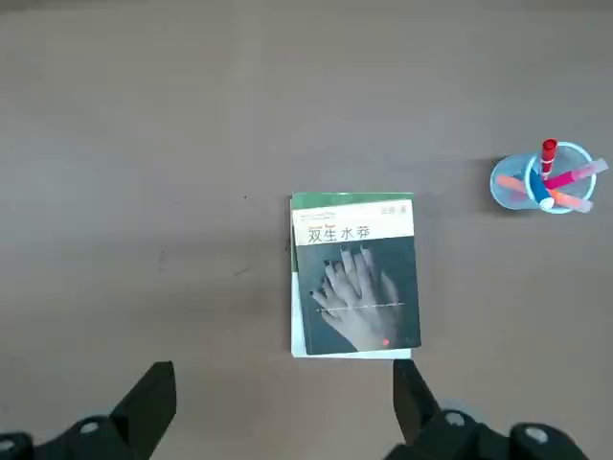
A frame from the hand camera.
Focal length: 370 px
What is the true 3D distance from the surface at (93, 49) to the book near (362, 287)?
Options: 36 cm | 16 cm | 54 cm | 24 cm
54 cm
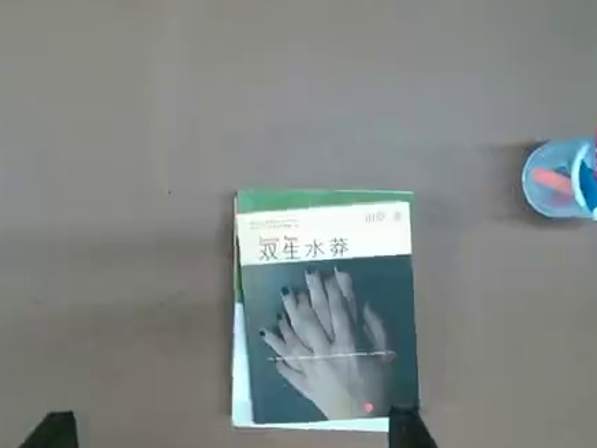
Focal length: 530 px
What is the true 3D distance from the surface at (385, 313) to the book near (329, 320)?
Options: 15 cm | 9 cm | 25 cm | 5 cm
5 cm
